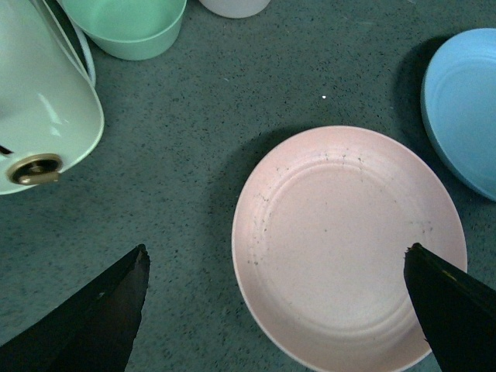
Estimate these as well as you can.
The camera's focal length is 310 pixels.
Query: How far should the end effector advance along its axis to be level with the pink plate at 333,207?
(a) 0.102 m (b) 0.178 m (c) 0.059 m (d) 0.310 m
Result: b
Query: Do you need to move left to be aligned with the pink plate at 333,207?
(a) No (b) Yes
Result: a
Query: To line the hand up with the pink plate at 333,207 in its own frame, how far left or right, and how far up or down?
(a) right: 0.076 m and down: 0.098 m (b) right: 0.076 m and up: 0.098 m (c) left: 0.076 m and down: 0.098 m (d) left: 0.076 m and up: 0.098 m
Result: a
